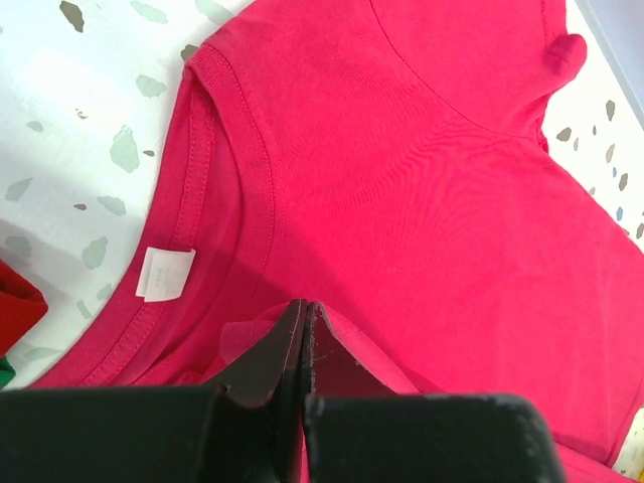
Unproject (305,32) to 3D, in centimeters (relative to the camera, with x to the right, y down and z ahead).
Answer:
(-1.3, -11.8, 21.7)

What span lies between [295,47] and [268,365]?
0.621ft

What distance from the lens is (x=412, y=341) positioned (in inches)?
11.67

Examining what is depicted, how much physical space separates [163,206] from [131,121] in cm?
4.4

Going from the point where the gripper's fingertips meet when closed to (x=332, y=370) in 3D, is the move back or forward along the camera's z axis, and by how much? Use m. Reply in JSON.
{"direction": "back", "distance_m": 0.065}

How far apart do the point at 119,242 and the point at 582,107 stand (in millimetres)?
382

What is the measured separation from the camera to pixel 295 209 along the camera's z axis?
23.6 cm

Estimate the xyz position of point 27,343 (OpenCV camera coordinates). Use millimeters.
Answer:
(-147, 48, 189)

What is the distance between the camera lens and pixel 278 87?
8.57 inches

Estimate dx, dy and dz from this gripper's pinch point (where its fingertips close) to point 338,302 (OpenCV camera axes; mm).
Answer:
(15, 14, 114)

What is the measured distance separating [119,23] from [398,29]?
6.16 inches

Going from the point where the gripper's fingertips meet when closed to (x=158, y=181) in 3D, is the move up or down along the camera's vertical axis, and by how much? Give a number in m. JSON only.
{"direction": "up", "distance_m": 0.057}

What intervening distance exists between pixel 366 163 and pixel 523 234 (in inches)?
6.47

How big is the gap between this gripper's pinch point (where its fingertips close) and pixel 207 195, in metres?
0.10

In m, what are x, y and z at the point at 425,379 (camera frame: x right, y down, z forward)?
(0.077, 0.107, 0.310)

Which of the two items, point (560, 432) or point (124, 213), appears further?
point (560, 432)

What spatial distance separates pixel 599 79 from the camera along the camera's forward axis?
13.74 inches

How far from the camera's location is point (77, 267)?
194 mm

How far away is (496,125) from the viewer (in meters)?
0.29

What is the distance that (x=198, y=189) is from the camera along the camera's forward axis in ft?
0.68

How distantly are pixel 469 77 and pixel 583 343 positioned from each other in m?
0.30

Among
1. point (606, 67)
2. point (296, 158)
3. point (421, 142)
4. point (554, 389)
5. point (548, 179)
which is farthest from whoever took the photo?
point (554, 389)

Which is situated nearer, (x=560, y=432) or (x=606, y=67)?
(x=606, y=67)

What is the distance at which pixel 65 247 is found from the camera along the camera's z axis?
0.623 feet

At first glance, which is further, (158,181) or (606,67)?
(606,67)

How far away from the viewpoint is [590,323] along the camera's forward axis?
395 millimetres

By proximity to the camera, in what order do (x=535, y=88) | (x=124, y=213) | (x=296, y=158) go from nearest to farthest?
(x=124, y=213)
(x=296, y=158)
(x=535, y=88)
